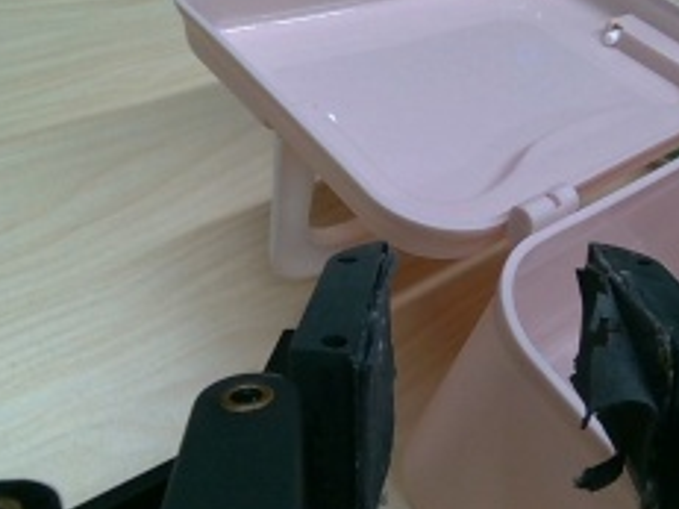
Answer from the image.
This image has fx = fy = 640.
Could you estimate how far point (x=116, y=80) is from the camera? Give it in cm. Don't use digits.
Answer: Thirty-five centimetres
How far is the lid at (x=460, y=75) from me, looking through this camera? Give it in cm. Don't use digits.
Answer: Twenty-six centimetres
how far between point (x=227, y=404) and the lid at (x=460, y=75)
Give it in cm. Don't use digits.
Answer: Twenty-two centimetres
Estimate how far from the lens point (x=160, y=392) is. Give it in cm. Don't use digits.
Answer: Twenty-five centimetres
